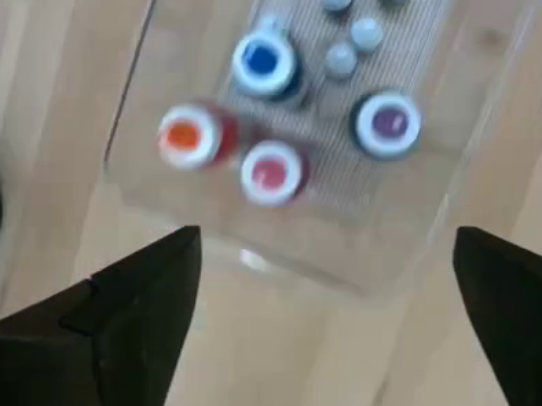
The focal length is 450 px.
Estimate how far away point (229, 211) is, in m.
0.306
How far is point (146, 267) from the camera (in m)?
0.082
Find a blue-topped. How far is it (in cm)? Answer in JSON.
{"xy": [259, 57], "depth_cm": 20.0}
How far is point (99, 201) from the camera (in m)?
0.317
